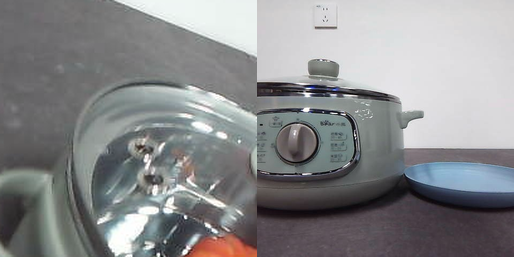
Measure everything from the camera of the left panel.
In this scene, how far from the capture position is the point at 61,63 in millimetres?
634

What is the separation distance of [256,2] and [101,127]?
64.8cm

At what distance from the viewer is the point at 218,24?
91.5 cm

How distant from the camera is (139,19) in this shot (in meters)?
0.825

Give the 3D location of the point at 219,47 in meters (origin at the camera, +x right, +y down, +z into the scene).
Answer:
(0.143, -0.128, 0.901)

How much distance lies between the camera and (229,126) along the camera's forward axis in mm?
395

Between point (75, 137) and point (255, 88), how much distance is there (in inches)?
23.06

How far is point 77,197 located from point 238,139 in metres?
0.171

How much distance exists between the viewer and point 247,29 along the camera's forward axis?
930mm

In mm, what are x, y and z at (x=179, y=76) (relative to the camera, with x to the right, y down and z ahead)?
(66, -68, 744)

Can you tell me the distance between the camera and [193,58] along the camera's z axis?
0.812 m

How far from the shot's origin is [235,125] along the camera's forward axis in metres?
0.396

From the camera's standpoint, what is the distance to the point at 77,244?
0.248m

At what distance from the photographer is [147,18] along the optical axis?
0.844 m

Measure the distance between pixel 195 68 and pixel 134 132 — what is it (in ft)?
1.499

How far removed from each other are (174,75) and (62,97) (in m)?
0.203

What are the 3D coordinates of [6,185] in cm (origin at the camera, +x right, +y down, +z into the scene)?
(-5.5, 2.7, 27.4)

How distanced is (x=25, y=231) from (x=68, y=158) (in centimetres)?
4.0
